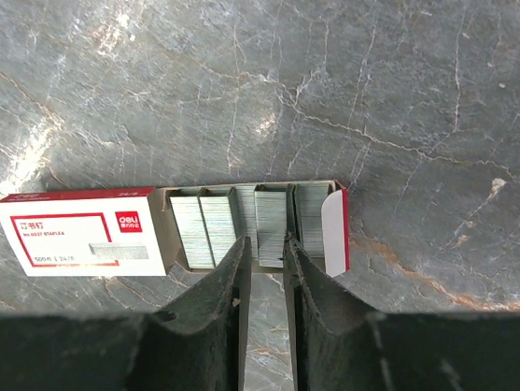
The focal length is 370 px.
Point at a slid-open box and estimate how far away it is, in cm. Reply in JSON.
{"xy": [110, 231], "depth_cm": 15.3}
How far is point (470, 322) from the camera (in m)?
0.034
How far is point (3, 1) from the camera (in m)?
0.130
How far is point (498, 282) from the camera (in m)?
0.149
